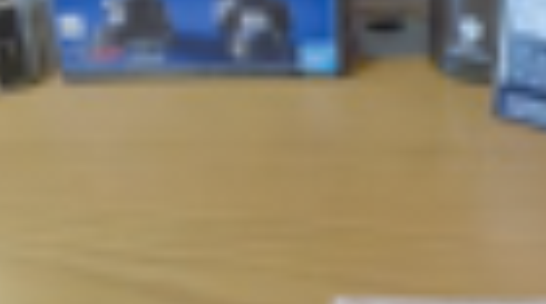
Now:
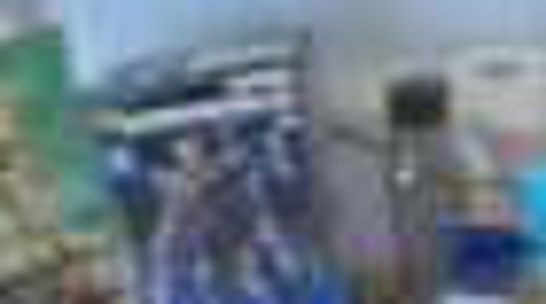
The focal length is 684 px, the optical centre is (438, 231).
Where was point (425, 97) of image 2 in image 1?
out of view
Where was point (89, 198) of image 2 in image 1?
out of view
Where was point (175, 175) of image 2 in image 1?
out of view
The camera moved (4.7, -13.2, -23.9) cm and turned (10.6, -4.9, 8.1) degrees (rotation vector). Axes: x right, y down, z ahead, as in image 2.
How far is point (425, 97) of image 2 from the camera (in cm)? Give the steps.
In image 1: out of view, so can't triangulate
Estimated depth ≈ 54.8 cm
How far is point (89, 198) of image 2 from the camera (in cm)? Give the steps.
In image 1: out of view, so can't triangulate
Estimated depth ≈ 57.7 cm
